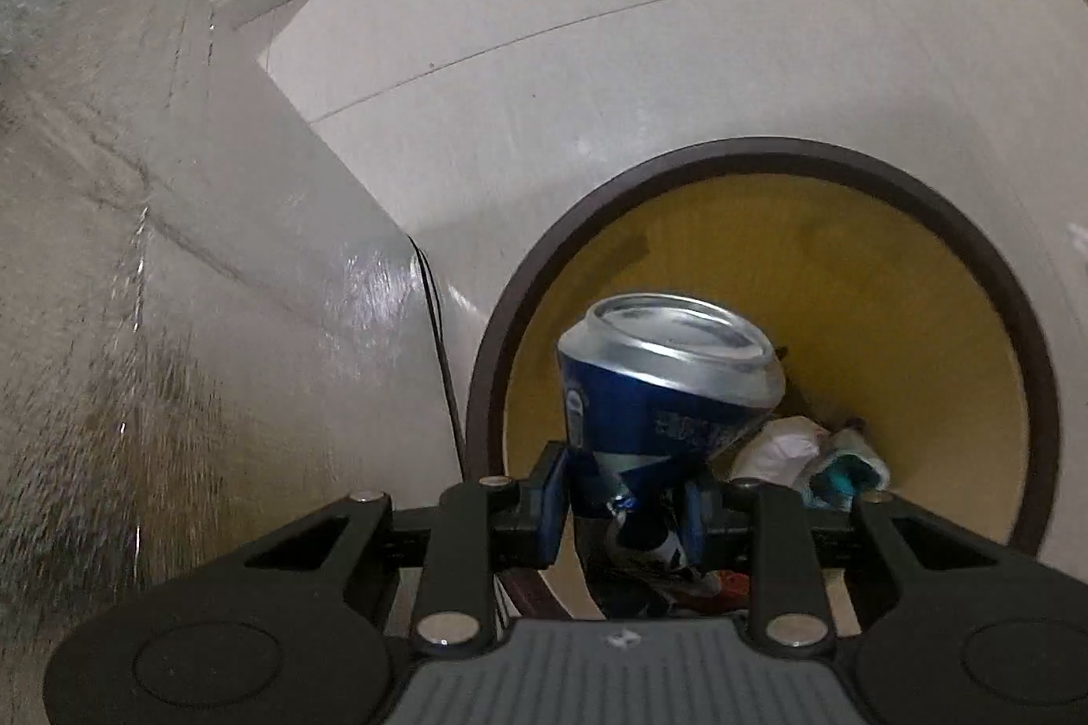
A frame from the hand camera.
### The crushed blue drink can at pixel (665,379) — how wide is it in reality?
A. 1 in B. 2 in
B

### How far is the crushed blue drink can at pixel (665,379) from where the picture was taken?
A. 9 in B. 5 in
B

